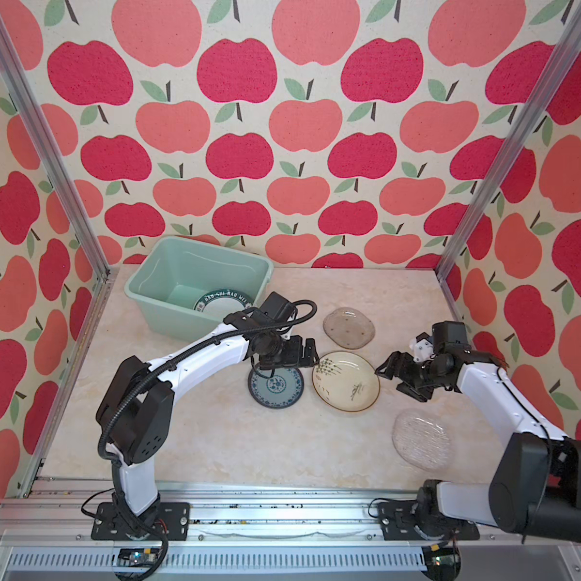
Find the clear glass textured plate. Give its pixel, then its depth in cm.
(423, 439), 86.9 cm
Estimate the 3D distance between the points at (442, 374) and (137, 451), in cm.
55.6
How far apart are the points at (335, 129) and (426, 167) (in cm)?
28.6
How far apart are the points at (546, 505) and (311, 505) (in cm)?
47.6
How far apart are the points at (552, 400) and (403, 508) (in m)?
0.422
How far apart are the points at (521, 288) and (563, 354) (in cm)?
19.0
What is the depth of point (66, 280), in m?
1.050
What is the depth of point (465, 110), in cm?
87.7
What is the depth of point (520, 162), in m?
0.930
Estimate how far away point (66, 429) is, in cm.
88.6
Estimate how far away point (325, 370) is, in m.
0.982
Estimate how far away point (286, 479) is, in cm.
81.2
